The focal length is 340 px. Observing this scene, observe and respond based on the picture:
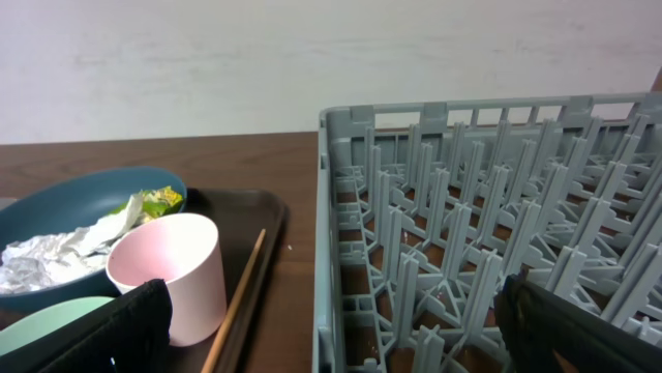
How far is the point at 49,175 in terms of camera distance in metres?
0.52

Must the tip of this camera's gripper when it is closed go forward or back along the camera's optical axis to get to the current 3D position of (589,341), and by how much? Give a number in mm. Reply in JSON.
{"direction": "back", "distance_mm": 34}

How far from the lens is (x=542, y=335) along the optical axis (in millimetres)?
72

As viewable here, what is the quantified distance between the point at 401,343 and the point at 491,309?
0.254ft

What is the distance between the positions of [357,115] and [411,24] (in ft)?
0.68

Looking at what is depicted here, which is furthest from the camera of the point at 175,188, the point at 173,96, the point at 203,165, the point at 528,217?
the point at 173,96

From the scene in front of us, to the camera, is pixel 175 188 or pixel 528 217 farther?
pixel 175 188

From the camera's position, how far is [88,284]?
0.899ft

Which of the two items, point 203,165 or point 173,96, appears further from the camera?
point 173,96

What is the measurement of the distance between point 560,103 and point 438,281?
1.010ft

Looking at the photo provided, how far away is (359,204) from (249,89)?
317mm

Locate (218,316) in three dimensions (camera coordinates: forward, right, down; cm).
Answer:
(26.8, -8.8, 10.6)

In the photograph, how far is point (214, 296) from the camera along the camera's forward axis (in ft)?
0.83

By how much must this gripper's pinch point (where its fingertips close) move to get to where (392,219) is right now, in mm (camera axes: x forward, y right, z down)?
(162, 50, -9)

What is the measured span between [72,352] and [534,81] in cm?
68.4

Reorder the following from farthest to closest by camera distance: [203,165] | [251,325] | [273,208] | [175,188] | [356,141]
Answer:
[203,165], [356,141], [273,208], [175,188], [251,325]

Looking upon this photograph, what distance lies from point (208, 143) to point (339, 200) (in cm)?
30.2

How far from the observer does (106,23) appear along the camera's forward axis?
0.52 metres

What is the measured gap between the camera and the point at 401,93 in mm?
585

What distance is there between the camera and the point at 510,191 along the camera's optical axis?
1.234 ft

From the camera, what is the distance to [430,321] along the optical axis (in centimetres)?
26.4

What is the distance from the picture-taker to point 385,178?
30.0cm

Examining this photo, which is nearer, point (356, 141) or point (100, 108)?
point (356, 141)

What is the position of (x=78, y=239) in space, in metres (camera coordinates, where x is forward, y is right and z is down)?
(0.346, -0.260, 0.057)

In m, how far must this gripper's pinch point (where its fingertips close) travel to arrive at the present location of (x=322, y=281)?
0.10

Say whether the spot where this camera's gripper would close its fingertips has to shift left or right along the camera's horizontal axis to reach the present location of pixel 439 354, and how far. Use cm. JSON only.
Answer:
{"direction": "right", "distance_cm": 7.3}

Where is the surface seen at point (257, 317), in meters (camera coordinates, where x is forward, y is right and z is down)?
(0.287, -0.061, 0.113)
